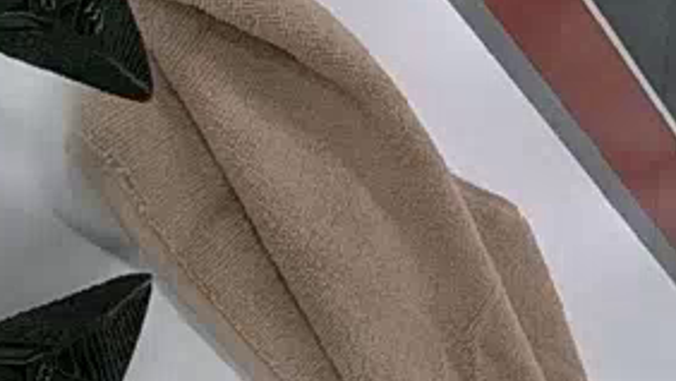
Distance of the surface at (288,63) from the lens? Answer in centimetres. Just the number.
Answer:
26.2
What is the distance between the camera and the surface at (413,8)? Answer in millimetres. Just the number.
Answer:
360
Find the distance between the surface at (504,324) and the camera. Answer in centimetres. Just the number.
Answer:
29.3
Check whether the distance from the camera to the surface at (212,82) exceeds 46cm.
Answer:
nope
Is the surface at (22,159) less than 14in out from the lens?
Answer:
yep
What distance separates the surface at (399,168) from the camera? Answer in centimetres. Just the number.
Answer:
28.0
